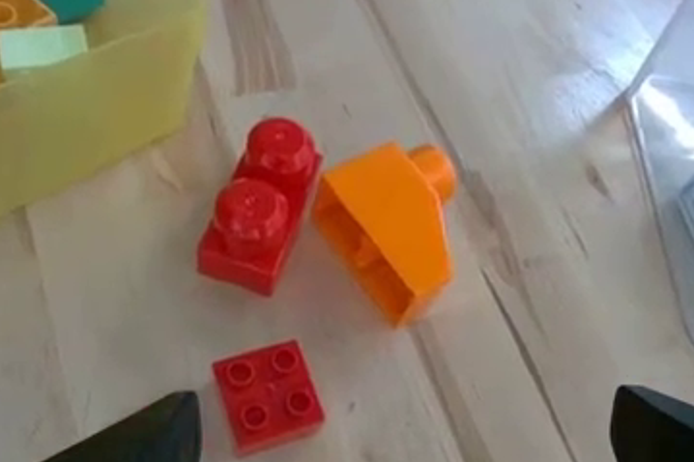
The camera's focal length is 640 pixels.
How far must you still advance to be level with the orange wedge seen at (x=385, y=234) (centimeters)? 14.2 centimeters forward.
